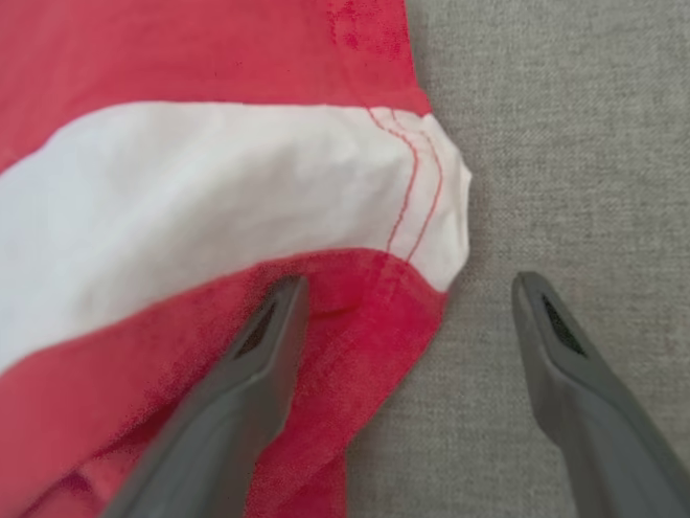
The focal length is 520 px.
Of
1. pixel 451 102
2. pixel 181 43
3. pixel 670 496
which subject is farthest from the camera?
pixel 451 102

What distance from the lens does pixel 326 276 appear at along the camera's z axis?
0.352 ft

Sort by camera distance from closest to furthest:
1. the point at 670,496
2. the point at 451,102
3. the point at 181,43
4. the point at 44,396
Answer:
the point at 670,496
the point at 44,396
the point at 181,43
the point at 451,102

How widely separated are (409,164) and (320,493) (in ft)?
0.231

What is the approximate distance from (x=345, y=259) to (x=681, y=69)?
90 mm

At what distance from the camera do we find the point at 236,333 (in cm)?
9.6

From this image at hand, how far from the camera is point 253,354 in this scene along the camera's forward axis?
0.292 ft

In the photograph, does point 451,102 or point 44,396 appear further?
point 451,102

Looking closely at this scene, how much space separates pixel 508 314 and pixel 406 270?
2.6cm

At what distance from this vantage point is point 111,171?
97mm

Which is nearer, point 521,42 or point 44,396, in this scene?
point 44,396

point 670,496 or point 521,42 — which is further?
point 521,42

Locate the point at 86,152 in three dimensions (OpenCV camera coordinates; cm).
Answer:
(-4.6, -1.9, 9.9)

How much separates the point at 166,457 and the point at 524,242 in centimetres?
8.4

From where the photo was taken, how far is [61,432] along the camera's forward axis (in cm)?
8.8

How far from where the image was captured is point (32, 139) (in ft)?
0.359

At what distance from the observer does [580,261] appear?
10.7 cm

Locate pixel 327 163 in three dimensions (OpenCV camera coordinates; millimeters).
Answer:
(-3, -18, 101)

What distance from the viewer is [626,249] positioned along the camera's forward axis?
0.104 metres

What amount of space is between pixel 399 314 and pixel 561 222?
0.043 meters

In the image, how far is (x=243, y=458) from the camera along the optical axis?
0.078 meters

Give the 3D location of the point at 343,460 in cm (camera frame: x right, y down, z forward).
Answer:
(0.0, 4.7, 11.8)

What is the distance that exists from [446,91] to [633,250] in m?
0.066
